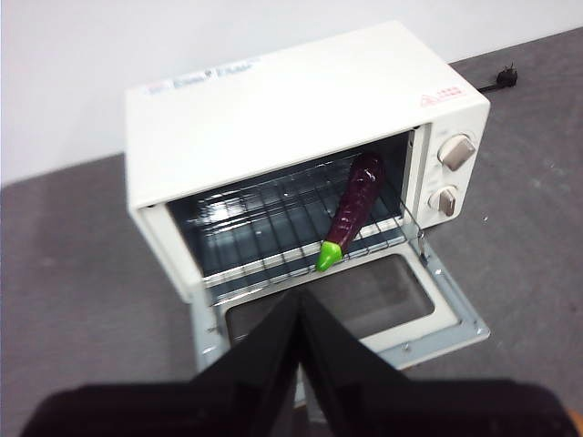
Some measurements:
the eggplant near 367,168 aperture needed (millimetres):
35
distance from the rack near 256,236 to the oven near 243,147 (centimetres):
18.5
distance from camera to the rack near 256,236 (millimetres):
558
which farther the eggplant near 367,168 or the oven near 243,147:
eggplant
